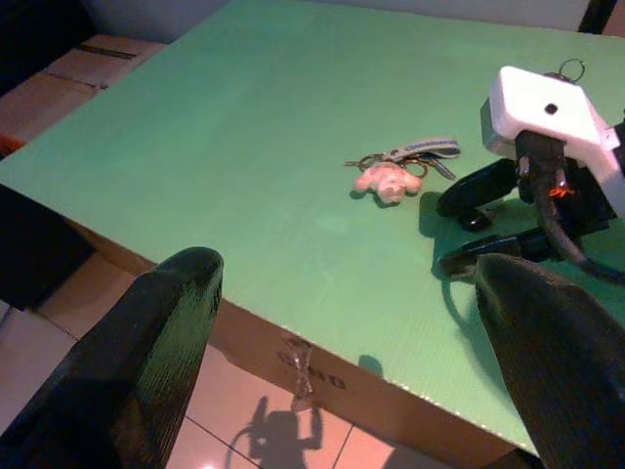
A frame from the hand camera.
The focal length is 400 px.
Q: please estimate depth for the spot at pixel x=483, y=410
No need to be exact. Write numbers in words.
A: Nine inches
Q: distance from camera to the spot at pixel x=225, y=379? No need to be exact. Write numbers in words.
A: Thirty-two inches
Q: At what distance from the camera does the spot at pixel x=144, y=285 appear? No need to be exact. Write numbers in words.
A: Three inches
